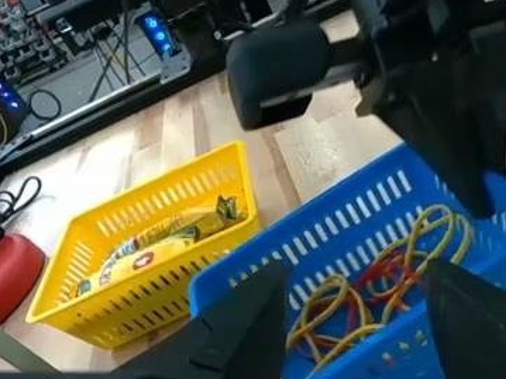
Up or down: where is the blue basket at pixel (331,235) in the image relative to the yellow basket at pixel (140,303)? up
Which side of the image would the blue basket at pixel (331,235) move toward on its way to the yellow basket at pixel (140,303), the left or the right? left
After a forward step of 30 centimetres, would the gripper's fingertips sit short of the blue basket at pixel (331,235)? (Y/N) N
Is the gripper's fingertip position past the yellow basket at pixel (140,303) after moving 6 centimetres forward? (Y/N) N
